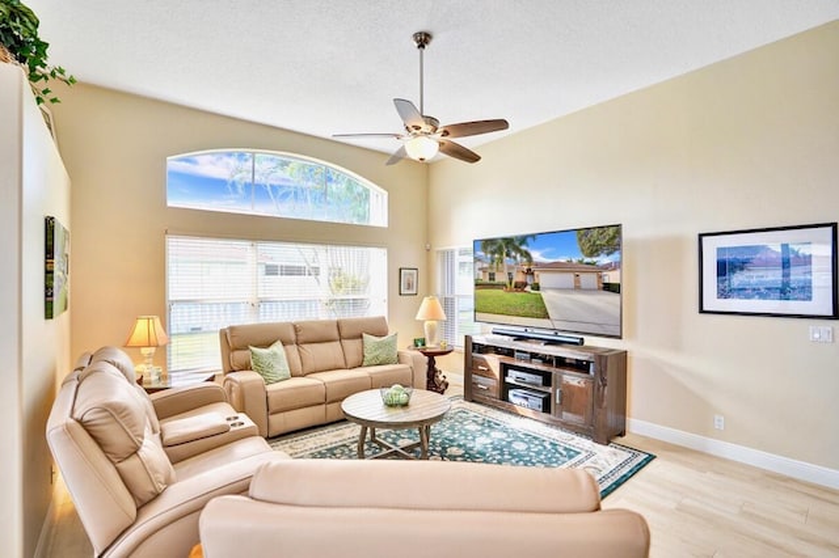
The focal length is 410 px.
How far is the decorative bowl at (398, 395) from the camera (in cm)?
327.9
